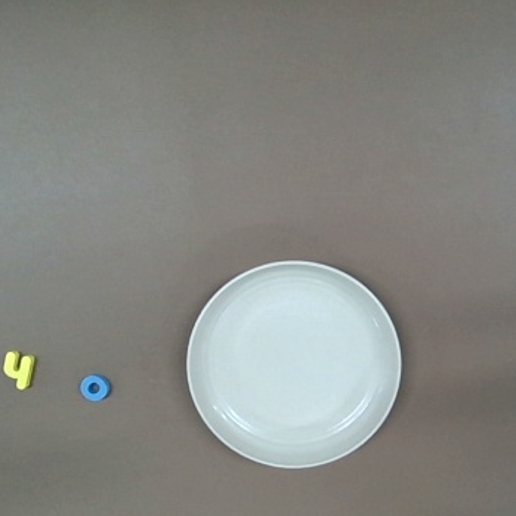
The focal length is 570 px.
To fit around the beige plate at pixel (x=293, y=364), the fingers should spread 19.9 cm.
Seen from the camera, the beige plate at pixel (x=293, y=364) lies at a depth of 55.2 cm.
